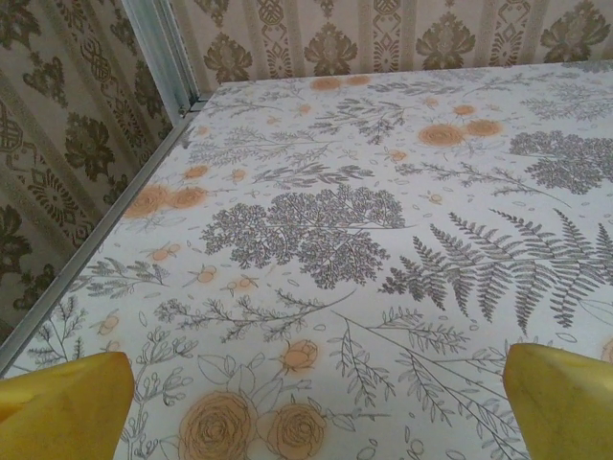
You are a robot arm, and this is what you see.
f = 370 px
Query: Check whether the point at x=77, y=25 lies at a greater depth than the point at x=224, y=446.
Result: yes
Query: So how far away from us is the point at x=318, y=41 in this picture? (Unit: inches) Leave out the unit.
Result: 18.8
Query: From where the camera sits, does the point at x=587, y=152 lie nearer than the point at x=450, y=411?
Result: no
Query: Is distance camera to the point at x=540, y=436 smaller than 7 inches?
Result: yes
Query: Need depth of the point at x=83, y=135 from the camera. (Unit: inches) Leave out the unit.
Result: 15.2
